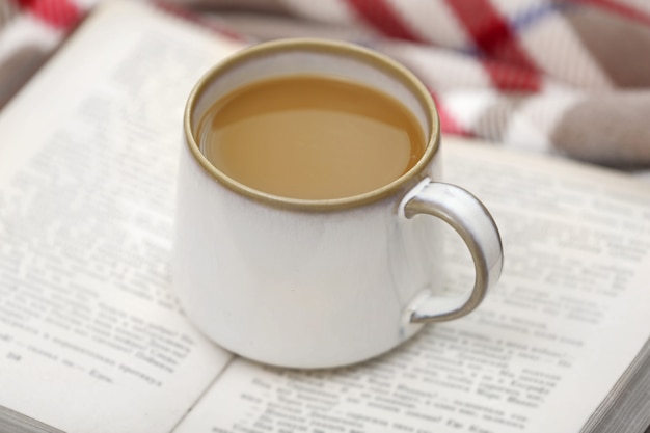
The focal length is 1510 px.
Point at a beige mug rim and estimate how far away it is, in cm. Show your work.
Pixel: (327, 49)
Edges: (184, 117), (439, 126)
Size in the image = √((439 - 184)² + (126 - 117)²) = 255 px
True size ≈ 8.6 cm
Distance = focal length × true size / size in the image = 1510 × 8.6 / 255 = 50.9 cm
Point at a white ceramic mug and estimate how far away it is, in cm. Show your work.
Pixel: (322, 242)
Edges: (179, 177), (481, 298)
Size in the image = √((481 - 179)² + (298 - 177)²) = 325 px
True size ≈ 10.7 cm
Distance = focal length × true size / size in the image = 1510 × 10.7 / 325 = 49.7 cm
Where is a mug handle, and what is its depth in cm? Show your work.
Pixel: (470, 235)
Edges: (453, 185), (462, 315)
Size in the image = √((462 - 453)² + (315 - 185)²) = 130 px
True size ≈ 4.1 cm
Distance = focal length × true size / size in the image = 1510 × 4.1 / 130 = 47.6 cm
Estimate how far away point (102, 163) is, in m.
0.592
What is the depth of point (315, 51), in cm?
53.1
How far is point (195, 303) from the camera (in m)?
0.522
